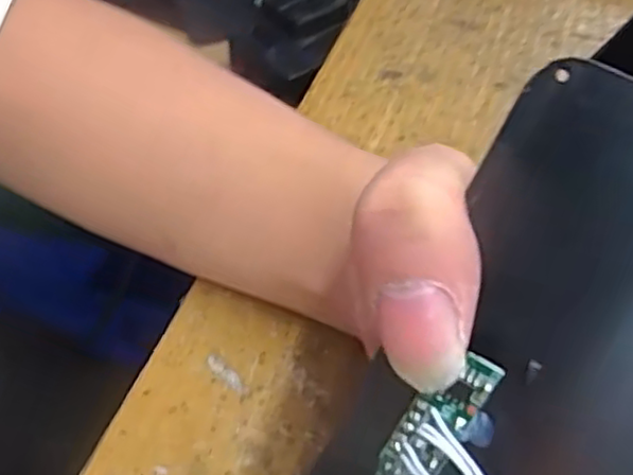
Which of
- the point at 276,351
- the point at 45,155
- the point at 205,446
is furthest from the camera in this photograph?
the point at 45,155

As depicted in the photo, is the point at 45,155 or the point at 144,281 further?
the point at 144,281

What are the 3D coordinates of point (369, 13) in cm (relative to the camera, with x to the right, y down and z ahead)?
(2.8, -12.3, 39.1)

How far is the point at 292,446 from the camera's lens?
0.207 m

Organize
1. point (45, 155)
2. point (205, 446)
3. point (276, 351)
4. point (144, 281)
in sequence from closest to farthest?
point (205, 446) → point (276, 351) → point (45, 155) → point (144, 281)

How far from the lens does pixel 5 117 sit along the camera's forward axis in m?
0.268

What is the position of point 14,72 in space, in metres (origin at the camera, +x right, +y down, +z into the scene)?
(-0.113, -0.061, 0.258)

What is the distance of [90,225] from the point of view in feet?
0.905

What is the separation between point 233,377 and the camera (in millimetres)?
225

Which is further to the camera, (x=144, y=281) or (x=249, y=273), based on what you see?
(x=144, y=281)

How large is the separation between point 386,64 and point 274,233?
170 millimetres

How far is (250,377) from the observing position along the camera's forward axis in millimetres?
225

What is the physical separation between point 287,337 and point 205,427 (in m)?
0.041

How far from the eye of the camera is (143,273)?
78.4 cm

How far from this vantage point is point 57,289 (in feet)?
2.595

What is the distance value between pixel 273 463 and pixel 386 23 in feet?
0.836

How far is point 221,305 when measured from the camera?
0.802 feet

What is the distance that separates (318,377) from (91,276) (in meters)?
0.629

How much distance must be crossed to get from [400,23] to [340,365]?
0.221 meters

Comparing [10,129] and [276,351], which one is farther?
[10,129]

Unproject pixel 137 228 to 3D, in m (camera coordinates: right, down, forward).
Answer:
(-0.065, -0.003, 0.251)

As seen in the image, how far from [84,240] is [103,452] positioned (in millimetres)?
653

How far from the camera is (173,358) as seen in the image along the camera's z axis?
0.231 meters
